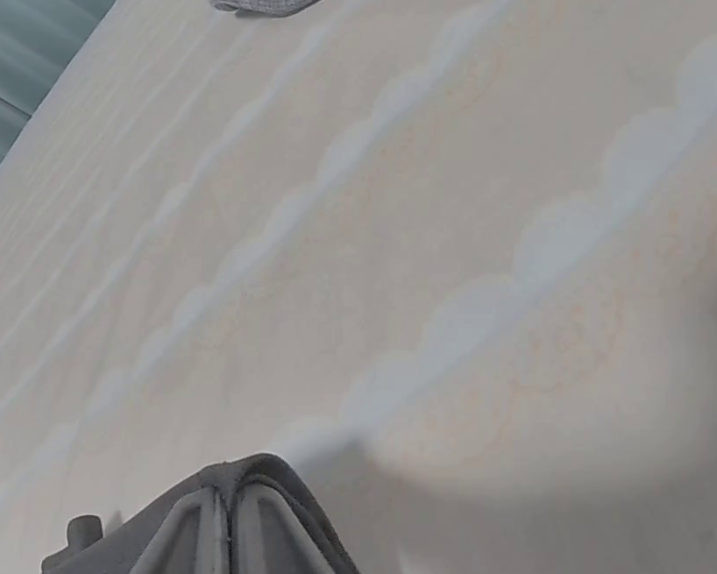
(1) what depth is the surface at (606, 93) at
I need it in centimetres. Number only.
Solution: 11.0
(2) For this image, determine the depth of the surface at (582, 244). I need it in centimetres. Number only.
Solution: 10.2
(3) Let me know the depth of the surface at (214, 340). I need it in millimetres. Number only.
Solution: 158
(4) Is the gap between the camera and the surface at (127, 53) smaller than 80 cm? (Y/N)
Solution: Y.
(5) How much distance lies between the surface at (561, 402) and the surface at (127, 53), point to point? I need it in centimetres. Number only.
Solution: 57.6
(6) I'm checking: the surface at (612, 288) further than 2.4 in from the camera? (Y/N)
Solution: Y.
